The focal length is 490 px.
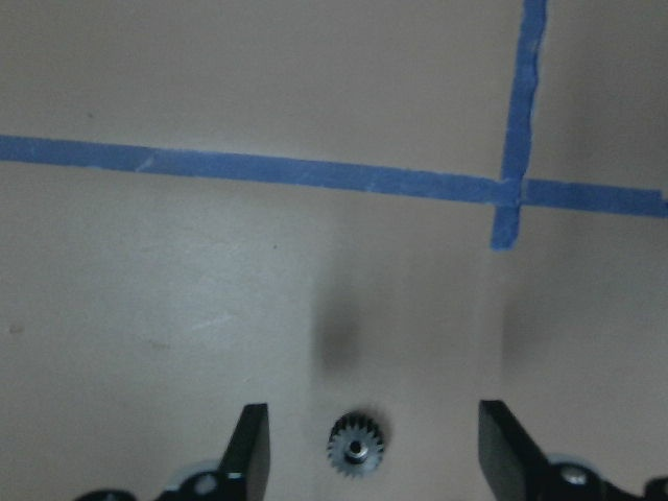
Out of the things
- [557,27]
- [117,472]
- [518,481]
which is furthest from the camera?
[117,472]

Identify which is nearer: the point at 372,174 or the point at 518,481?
the point at 518,481

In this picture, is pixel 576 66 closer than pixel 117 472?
Yes

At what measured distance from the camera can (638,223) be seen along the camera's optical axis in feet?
0.59

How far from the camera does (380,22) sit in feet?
0.59

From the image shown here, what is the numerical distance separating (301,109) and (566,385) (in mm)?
147

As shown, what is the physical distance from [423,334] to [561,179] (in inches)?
3.06

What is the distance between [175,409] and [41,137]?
0.12m

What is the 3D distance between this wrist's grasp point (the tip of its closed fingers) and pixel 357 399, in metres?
0.03

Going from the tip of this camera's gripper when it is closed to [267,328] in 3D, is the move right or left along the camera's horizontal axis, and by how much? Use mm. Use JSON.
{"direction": "left", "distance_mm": 39}

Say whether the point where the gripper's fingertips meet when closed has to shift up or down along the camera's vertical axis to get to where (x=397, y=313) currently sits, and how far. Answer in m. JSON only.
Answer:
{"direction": "up", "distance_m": 0.033}

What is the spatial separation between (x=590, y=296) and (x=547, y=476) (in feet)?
0.31

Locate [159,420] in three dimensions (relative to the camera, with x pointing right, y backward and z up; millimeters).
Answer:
(-73, -200, -70)

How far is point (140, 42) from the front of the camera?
0.18 m

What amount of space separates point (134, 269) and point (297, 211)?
7.0 cm

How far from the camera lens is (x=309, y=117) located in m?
0.18

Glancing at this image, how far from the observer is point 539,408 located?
189 millimetres

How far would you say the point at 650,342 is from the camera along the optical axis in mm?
184

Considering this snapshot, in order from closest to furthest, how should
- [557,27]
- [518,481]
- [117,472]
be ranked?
[518,481] → [557,27] → [117,472]

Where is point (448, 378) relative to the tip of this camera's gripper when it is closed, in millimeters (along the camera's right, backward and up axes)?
(32, -30, 8)

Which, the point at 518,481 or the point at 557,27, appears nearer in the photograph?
the point at 518,481

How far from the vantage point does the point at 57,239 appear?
195 mm

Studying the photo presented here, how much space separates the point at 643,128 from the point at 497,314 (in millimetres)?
86

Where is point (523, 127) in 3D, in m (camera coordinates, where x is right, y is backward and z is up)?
(0.069, -0.179, 0.045)

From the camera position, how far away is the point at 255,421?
0.14 meters

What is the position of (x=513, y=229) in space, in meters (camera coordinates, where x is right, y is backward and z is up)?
(0.067, -0.183, 0.008)

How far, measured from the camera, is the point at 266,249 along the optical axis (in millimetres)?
190
